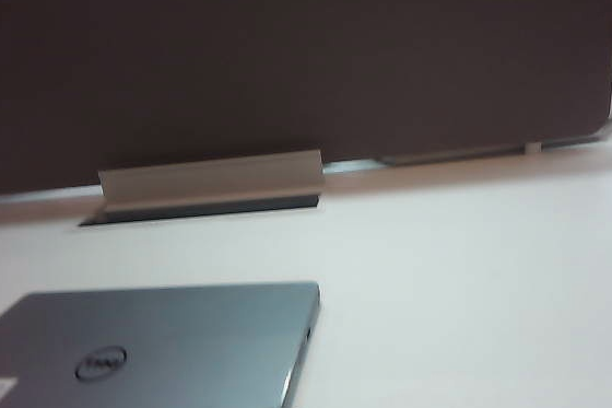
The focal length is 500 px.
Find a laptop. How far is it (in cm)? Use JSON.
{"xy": [140, 399], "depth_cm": 36.5}
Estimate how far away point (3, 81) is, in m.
0.79
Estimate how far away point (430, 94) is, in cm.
72.9
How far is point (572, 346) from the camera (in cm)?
38.2
